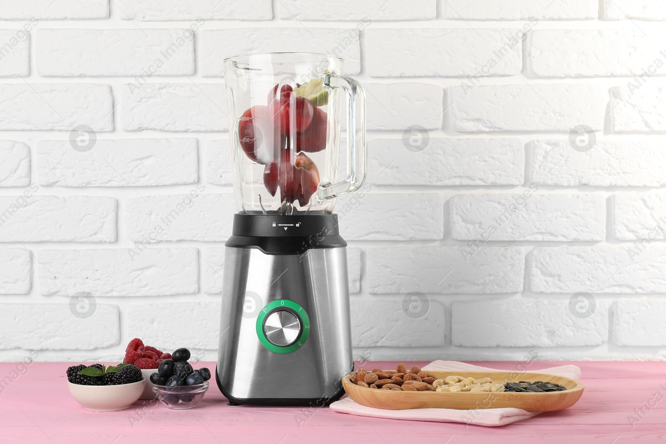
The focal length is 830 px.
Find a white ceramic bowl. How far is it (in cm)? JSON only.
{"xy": [106, 395], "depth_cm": 93.2}
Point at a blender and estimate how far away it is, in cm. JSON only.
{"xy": [287, 228], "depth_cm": 94.3}
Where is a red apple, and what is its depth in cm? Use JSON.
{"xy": [259, 134], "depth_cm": 99.5}
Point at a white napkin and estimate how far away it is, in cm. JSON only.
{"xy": [452, 412], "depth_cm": 89.9}
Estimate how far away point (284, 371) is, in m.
0.930
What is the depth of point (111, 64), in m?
1.206
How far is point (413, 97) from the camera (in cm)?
120.5
